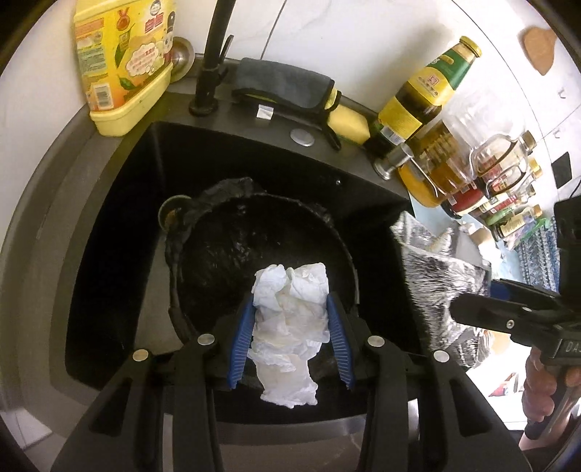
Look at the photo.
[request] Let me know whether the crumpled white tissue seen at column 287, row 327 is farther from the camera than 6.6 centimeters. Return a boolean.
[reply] true
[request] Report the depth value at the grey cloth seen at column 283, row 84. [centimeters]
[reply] 25.1 centimeters
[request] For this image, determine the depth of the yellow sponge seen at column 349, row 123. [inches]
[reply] 11.9 inches
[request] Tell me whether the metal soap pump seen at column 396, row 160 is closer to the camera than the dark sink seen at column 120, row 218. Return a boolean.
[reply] false
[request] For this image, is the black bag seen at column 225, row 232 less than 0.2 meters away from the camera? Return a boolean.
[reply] false
